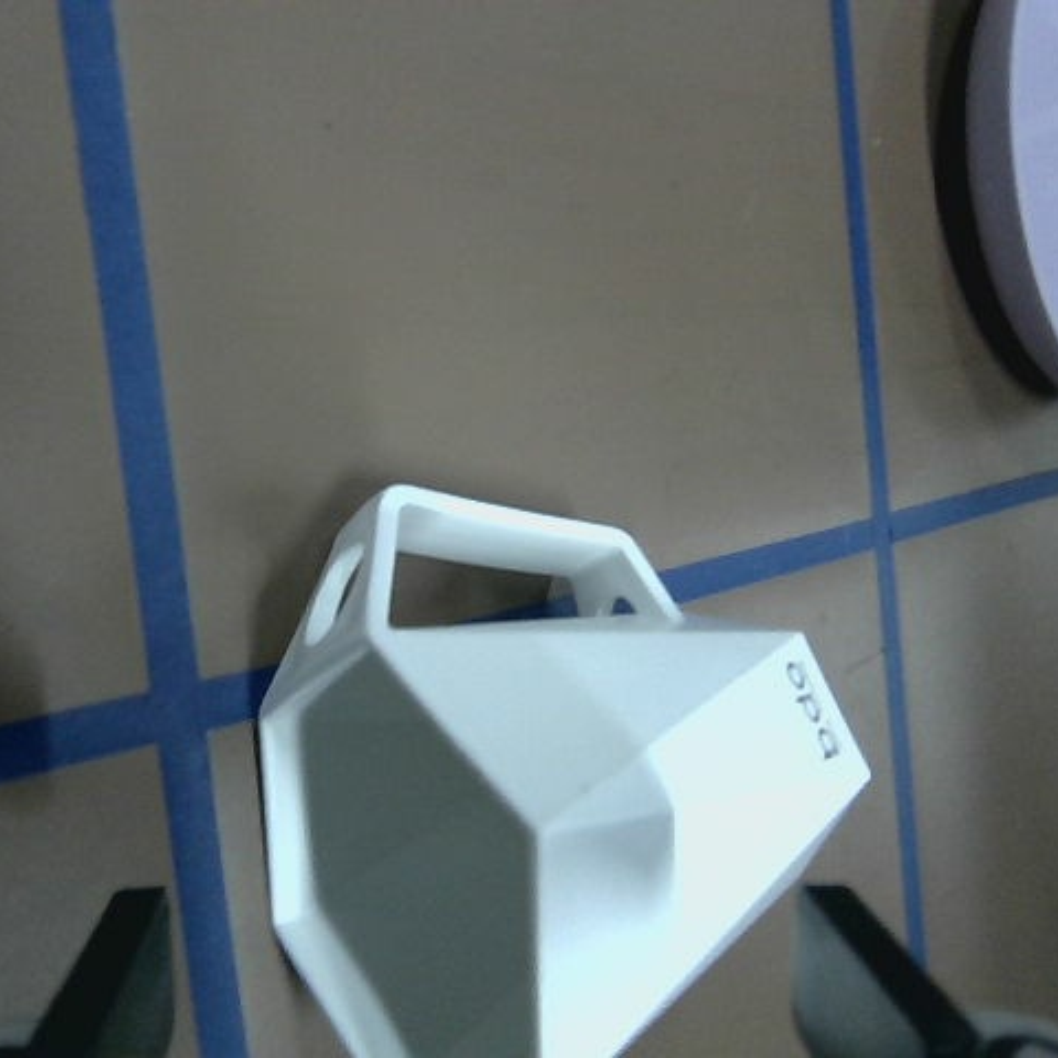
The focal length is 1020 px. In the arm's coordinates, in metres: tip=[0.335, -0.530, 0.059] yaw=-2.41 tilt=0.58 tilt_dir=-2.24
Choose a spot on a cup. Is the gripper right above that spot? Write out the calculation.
Cup: pixel (578, 816)
Where the gripper would land: (486, 898)
Error right in the image ~ 0.009 m
Error up in the image ~ 0.015 m
Image right, in the arm's axes = (cos(yaw), sin(yaw)) = (cos(-2.41), sin(-2.41)) = (-0.744, -0.668)
Image up, in the arm's axes = (-sin(yaw), cos(yaw)) = (0.668, -0.744)
Move = error right * image right + error up * image up = 0.009 * (-0.744, -0.668) + 0.015 * (0.668, -0.744) = (0.003, -0.017) m
Goal = tip + move = (0.335, -0.530) + (0.003, -0.017) = (0.338, -0.547) m
Distance to move = sqrt(0.003**2 + (-0.017)**2) = 0.017 m
Lined up (within 0.02 m)? 0.017 < 0.02, so yes
